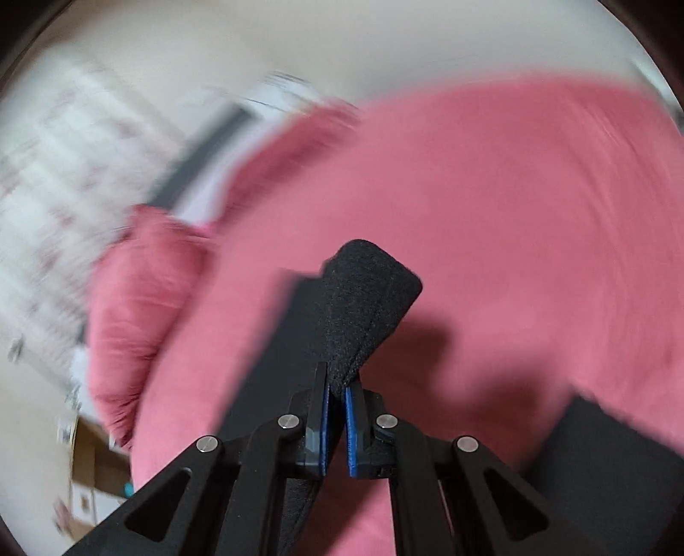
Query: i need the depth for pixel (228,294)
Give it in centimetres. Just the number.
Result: 69.0
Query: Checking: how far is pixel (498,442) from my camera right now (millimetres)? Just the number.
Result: 170
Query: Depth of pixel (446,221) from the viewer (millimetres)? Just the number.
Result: 332
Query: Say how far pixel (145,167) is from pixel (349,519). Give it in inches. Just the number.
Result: 74.4
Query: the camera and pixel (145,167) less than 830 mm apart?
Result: Nope
